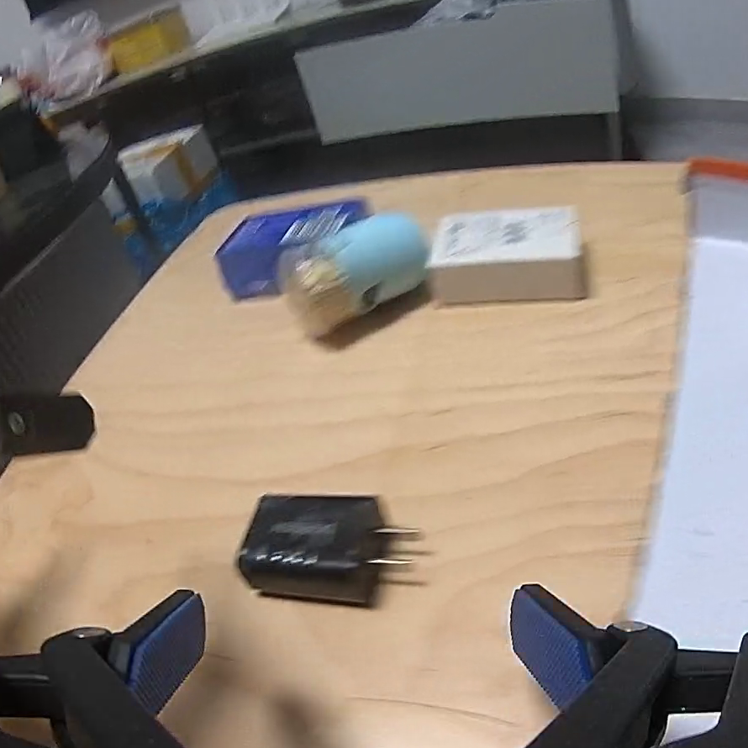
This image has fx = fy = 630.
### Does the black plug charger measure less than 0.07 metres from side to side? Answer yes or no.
yes

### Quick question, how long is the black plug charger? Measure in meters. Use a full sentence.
Along its longest axis, the black plug charger measures 0.055 metres.

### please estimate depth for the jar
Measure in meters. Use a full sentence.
The estimated depth of the jar from the camera is 0.300 metres.

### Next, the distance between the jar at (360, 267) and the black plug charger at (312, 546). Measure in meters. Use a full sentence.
The distance from the jar to the black plug charger is 0.153 metres.

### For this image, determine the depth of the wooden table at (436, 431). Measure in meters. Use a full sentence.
From where the picture was taken, the wooden table is about 0.259 metres away.

